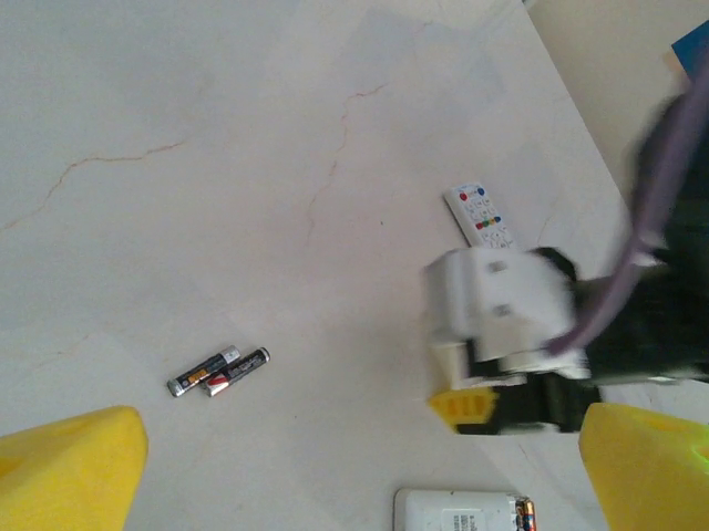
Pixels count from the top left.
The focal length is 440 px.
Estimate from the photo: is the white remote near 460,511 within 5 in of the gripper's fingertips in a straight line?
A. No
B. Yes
A
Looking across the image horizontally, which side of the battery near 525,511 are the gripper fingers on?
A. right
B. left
B
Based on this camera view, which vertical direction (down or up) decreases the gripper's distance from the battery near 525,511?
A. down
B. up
A
